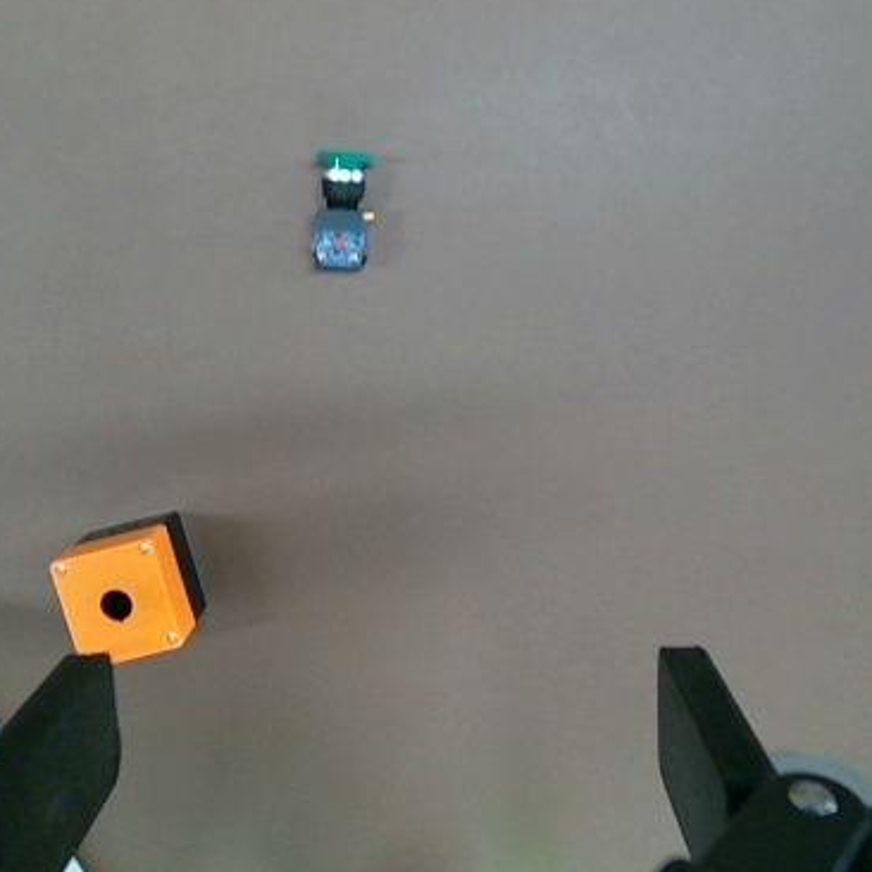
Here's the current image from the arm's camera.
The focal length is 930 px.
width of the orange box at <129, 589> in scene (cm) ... 8.7
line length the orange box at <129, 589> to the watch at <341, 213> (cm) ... 28.8
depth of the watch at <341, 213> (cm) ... 62.2
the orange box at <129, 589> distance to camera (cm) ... 61.0
